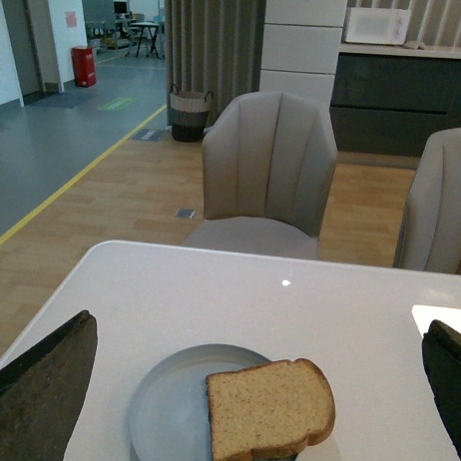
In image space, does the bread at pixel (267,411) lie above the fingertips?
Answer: no
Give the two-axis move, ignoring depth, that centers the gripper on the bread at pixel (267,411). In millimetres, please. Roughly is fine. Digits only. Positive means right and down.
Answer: 43, 315
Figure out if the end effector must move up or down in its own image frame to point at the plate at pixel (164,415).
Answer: down
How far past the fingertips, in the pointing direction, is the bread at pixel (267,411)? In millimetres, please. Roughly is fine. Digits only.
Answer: 215
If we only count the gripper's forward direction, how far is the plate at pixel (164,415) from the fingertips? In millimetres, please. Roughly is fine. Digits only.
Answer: 230
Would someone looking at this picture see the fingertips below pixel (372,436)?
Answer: no
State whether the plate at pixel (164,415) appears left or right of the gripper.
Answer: left
